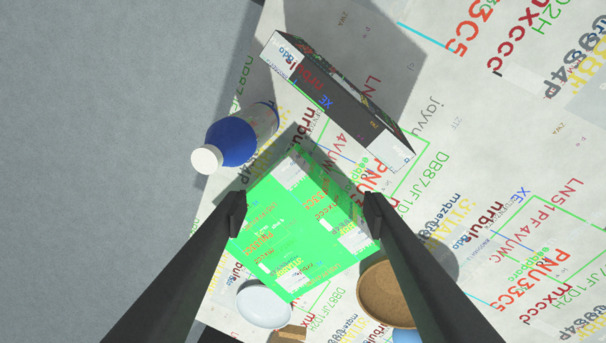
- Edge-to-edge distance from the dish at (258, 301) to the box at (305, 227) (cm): 4.1
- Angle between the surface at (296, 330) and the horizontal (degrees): 89
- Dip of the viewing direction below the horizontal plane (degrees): 65
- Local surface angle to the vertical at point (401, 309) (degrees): 45
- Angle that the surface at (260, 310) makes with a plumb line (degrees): 90
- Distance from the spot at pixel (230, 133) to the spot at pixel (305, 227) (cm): 21.4
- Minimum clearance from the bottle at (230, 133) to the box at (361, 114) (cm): 7.8
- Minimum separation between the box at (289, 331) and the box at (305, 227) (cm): 14.7
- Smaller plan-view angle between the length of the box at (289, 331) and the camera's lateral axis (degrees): 0
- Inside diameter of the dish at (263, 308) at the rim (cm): 13.0
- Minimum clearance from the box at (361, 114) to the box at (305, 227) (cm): 9.9
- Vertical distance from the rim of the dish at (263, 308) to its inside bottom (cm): 1.7
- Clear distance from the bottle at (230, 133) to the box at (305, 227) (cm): 3.7
